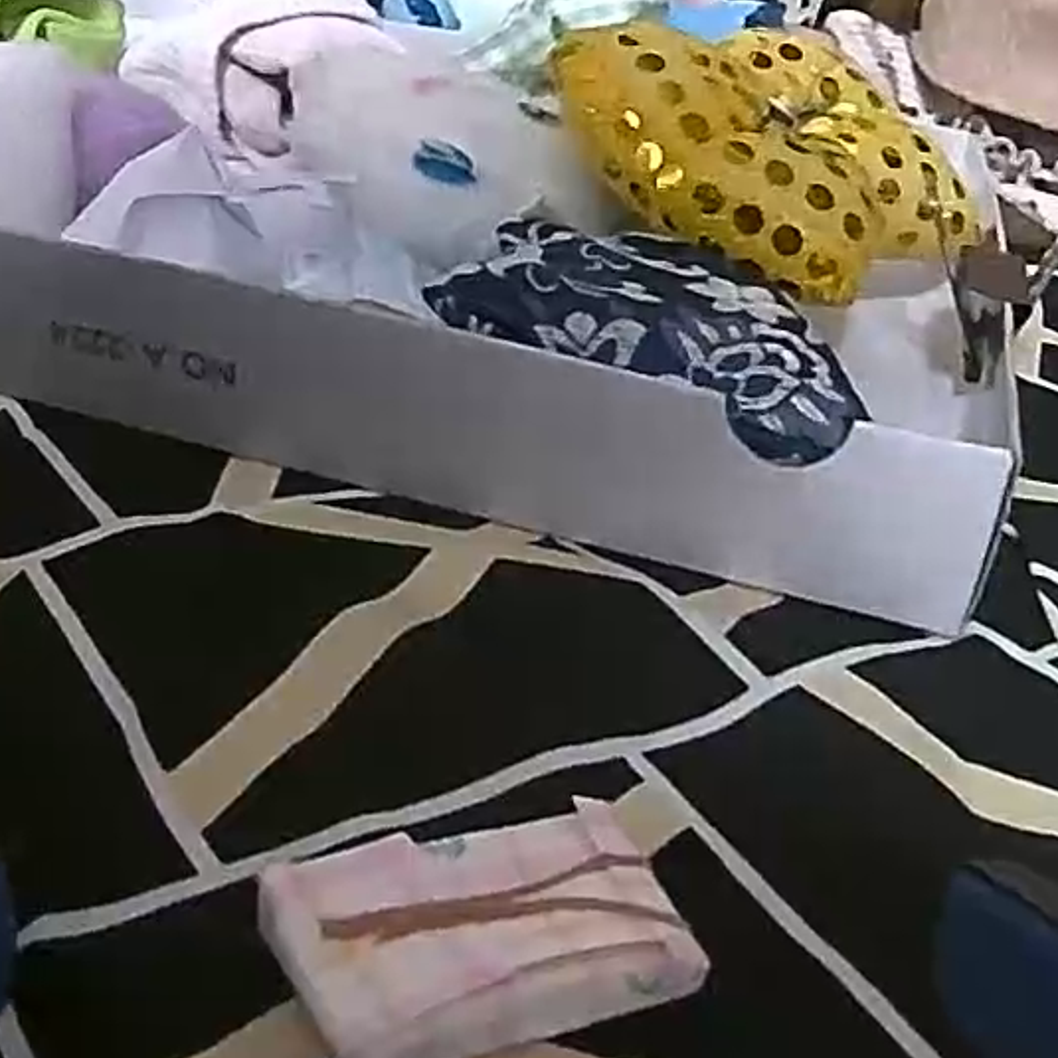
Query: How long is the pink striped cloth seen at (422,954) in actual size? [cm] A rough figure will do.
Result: 4 cm.
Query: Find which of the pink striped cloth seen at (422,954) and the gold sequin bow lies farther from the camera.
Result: The gold sequin bow.
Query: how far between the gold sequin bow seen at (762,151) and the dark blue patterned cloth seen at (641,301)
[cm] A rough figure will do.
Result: 6 cm.
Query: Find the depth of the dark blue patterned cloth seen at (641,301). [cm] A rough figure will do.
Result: 25 cm.
